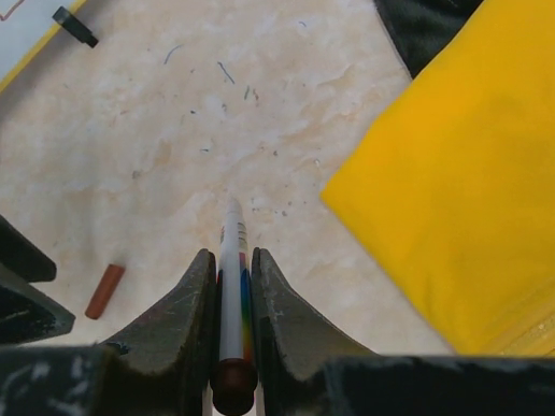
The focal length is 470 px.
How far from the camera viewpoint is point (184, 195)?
33.2 cm

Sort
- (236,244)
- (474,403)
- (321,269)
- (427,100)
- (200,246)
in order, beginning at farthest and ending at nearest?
(200,246) > (321,269) > (427,100) > (236,244) > (474,403)

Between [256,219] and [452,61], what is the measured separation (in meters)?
0.151

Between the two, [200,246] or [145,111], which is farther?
[145,111]

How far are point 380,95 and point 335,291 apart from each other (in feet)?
0.429

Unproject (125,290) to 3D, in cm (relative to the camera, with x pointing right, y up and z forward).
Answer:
(-10.9, -5.9, 32.8)

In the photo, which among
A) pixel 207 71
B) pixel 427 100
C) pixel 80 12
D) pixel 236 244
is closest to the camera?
pixel 236 244

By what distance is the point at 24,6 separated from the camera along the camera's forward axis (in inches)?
14.00

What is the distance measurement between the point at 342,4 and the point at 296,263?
0.187m

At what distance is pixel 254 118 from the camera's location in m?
0.330

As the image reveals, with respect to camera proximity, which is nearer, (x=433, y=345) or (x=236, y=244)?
(x=236, y=244)

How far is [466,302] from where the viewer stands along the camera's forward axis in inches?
9.05

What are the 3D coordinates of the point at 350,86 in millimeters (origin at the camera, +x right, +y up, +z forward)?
(49, 82, 315)

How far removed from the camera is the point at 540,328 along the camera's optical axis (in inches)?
8.38

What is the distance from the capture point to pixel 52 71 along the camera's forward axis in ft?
1.307

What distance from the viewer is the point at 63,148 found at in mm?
374

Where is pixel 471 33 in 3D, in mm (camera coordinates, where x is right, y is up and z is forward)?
(106, 96, 258)

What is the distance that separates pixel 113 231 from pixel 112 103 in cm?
10.8

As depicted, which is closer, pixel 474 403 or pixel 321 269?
pixel 474 403

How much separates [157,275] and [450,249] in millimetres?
192

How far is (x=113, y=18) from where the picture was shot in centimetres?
39.2

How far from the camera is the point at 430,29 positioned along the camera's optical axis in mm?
297

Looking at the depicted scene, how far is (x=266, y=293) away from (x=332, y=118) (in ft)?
0.749
